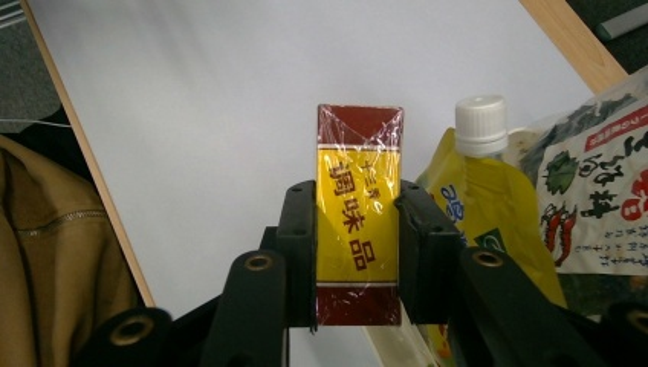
Estimate the real-world distance between the spot at column 390, row 340 and the spot at column 216, row 94. (Unit: centimeters) Just the number.
Answer: 29.8
Identify the one closer to the camera: the spot at column 297, row 26 or the spot at column 566, row 279.
Answer: spot at column 566, row 279
Of the spot at column 245, row 262 and the spot at column 216, row 94, which is a longer way from the camera?
Answer: spot at column 216, row 94
